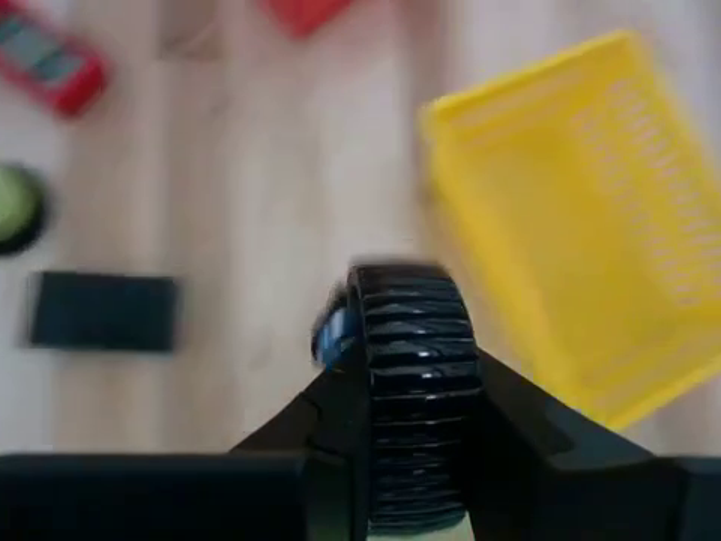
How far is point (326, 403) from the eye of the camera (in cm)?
7.2

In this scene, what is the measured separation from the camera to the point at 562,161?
0.883 feet

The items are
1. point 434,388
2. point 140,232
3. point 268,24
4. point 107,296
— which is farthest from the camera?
point 268,24

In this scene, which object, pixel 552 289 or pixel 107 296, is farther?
pixel 552 289

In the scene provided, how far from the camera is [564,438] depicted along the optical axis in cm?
6.2

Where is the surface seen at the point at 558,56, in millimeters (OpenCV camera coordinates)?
(90, -97, 220)

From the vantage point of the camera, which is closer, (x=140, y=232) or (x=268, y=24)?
(x=140, y=232)

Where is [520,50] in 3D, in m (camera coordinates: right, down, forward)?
(0.093, -0.128, 0.283)

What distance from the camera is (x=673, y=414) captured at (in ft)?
0.83

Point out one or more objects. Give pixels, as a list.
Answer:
- black ribbed ring (410, 394)

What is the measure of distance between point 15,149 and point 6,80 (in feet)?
0.12

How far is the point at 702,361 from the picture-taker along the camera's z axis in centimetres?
20.2

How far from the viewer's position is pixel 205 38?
0.26 metres

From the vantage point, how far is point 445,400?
0.08 meters

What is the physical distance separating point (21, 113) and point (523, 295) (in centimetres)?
25.5

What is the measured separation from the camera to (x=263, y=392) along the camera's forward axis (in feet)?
0.76

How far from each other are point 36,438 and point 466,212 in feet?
0.70

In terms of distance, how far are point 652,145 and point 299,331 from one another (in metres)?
0.19
